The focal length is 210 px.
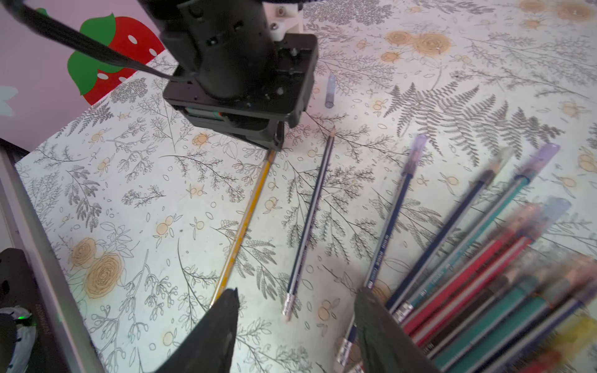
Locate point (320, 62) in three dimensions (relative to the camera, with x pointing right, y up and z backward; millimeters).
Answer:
(36, 157, -292)

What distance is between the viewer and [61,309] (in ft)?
0.646

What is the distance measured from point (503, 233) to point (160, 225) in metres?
0.307

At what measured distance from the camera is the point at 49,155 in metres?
0.293

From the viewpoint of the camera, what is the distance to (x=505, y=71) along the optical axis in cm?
23.8

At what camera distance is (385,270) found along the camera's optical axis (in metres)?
0.170

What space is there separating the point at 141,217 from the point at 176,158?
0.238 ft

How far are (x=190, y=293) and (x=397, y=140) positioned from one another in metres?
0.243

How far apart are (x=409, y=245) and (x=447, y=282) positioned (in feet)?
0.109

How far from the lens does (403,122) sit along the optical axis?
0.751 feet

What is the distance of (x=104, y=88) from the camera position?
0.384 m

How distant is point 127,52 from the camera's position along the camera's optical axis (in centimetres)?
38.9

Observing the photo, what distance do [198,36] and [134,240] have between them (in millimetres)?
203

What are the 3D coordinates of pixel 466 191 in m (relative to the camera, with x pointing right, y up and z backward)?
(0.153, -0.007, -0.187)

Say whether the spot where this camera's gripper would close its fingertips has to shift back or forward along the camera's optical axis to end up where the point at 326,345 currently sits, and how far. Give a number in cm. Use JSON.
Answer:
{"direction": "forward", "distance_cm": 6.0}

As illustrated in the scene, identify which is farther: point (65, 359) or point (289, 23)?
point (65, 359)

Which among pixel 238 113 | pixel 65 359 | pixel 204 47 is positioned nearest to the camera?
pixel 204 47

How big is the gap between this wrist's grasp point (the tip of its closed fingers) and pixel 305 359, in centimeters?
9.1

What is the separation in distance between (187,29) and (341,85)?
0.655 ft

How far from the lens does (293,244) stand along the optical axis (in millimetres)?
190

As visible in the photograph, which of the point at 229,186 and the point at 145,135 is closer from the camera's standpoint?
the point at 229,186

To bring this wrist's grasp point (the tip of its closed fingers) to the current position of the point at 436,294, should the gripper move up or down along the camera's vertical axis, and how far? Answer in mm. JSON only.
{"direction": "down", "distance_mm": 25}

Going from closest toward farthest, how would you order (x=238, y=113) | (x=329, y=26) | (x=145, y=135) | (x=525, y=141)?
(x=238, y=113)
(x=525, y=141)
(x=145, y=135)
(x=329, y=26)

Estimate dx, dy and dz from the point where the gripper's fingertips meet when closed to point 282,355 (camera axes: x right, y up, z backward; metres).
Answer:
(-0.010, -0.069, -0.061)

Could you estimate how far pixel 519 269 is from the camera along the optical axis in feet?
0.500

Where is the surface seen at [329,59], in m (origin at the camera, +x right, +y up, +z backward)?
(0.048, 0.160, -0.291)

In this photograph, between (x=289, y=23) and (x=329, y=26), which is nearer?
(x=289, y=23)
